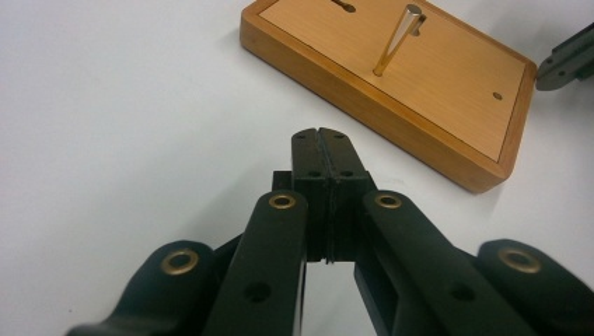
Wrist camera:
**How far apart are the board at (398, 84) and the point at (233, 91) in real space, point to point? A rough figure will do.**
~0.10 m

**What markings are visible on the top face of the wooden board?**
The top face has a thin dark line running near its edges and a few small holes.

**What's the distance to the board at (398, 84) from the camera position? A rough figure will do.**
About 0.18 m from the camera.

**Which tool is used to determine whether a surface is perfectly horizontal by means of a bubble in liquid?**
A spirit level

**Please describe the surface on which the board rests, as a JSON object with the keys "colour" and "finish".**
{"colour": "white", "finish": "smooth"}

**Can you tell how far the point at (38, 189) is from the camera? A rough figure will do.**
It's roughly 0.13 m from the lens.

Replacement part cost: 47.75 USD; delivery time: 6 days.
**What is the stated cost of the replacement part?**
47.75 USD

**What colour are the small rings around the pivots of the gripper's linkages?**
Brass or gold

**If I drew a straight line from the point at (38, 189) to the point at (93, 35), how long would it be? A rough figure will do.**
Best guess: 0.10 m.

